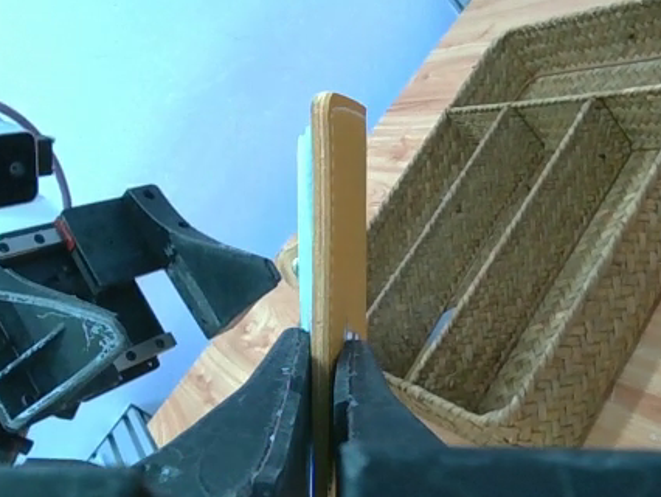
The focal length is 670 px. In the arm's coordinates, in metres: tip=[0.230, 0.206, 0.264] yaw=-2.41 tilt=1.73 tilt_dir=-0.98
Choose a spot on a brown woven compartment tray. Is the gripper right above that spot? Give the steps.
Brown woven compartment tray: at (551, 199)
Where the gripper would land: below the picture
Gap right in the picture ~ 0.015 m
Gap up in the picture ~ 0.283 m
Picture right, in the arm's axes = (cos(yaw), sin(yaw)) = (cos(-2.41), sin(-2.41)) = (-0.744, -0.668)
Picture up, in the arm's axes = (-sin(yaw), cos(yaw)) = (0.668, -0.744)
Move = gap right * picture right + gap up * picture up = 0.015 * (-0.744, -0.668) + 0.283 * (0.668, -0.744) = (0.178, -0.221) m
Target = tip + move = (0.230, 0.206) + (0.178, -0.221) = (0.408, -0.015) m
Distance to move = sqrt(0.178**2 + (-0.221)**2) = 0.284 m
Lined up (within 0.02 m)? 0.284 >= 0.02, so no
